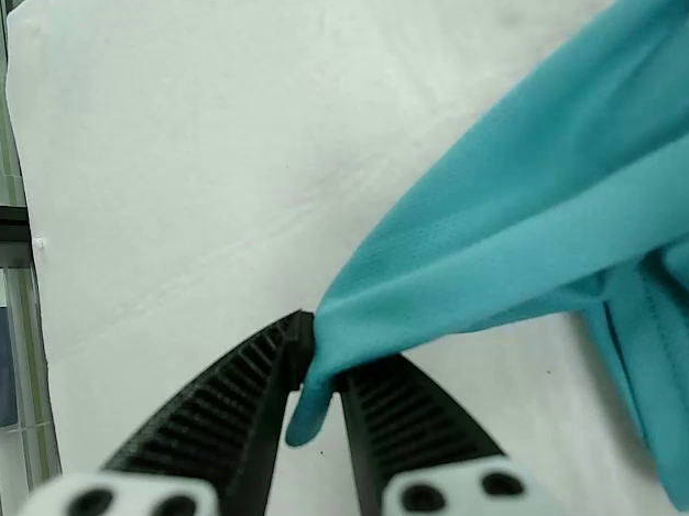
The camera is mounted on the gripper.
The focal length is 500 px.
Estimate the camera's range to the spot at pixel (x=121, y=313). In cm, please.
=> 34.2 cm
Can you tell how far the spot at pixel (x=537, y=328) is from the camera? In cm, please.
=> 17.0 cm
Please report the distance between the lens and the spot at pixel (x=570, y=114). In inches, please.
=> 5.6 in
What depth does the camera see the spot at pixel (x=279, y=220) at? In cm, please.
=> 24.8 cm
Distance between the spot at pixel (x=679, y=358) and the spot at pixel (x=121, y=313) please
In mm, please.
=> 320 mm
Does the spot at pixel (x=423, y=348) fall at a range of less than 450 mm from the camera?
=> yes
